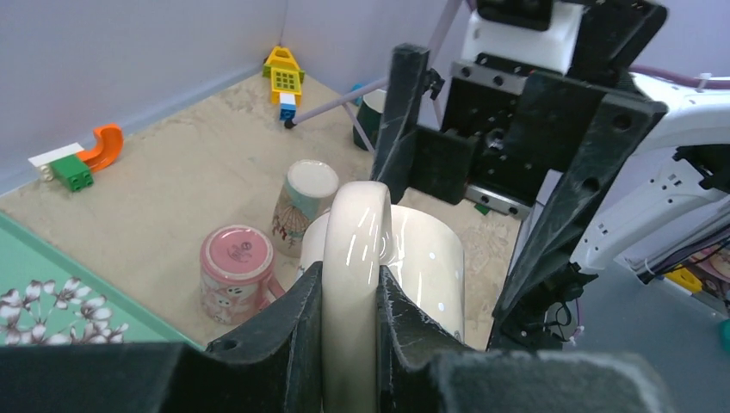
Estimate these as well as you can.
Which is closer to where the photo was taken from, the spot at (x=90, y=353) or the spot at (x=133, y=71)? Answer: Looks like the spot at (x=90, y=353).
The spot at (x=636, y=295) is how far from the camera, in cm? Answer: That's 79.0 cm.
i need the depth for the spot at (x=282, y=253)
Use cm. Answer: About 58.3 cm from the camera.
What is the Euclidean distance between the spot at (x=282, y=253) and the spot at (x=204, y=90), in cm? Answer: Roughly 41.8 cm.
What depth does the camera see the spot at (x=384, y=133) at, in cm? Answer: That's 22.6 cm.
Can you tell how far the spot at (x=204, y=90) is from the camera, in cm? Answer: Depth: 76.3 cm.
distance camera the spot at (x=587, y=91)
Use cm. Answer: 18.6 cm from the camera.
